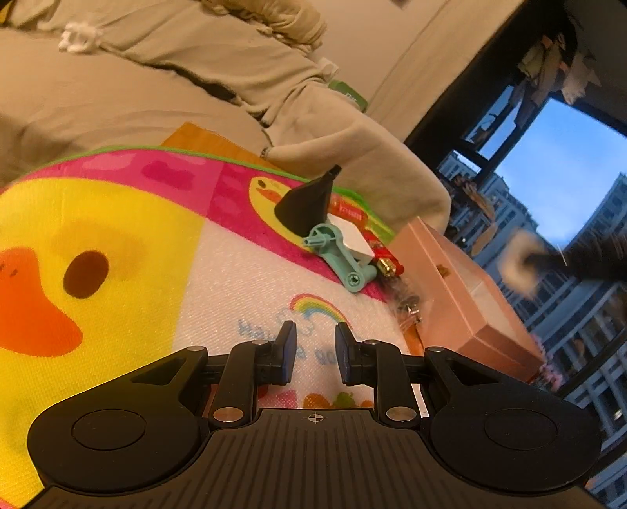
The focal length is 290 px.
Prompt: Estimate the camera's range to the spot at (254, 294).
Response: 0.173m.

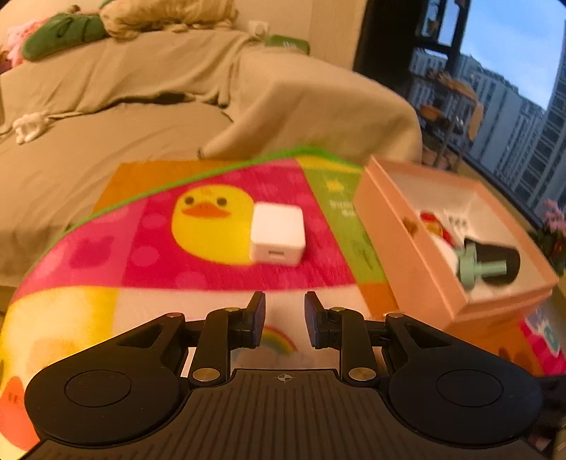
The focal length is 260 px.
Prompt: Estimate the camera's range to the spot at (130, 200).
Response: 0.250m.

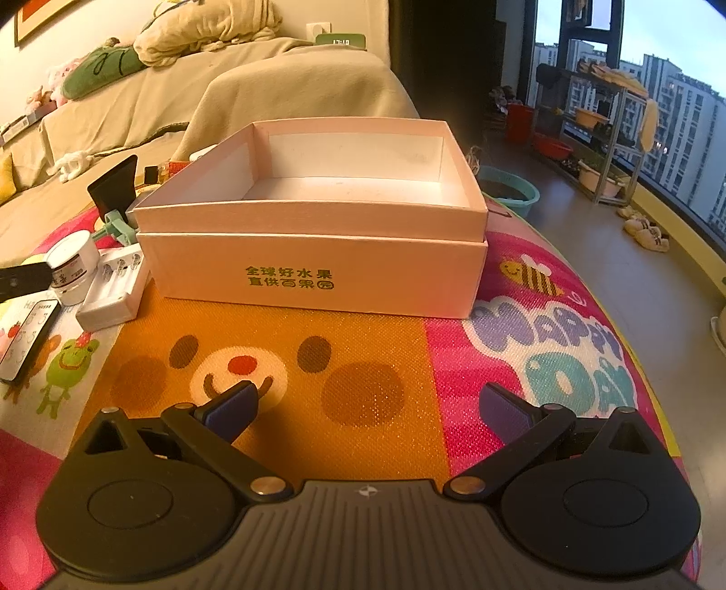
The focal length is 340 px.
Prompt: Estimate the camera's range to the spot at (570, 229).
Response: 1.356m.

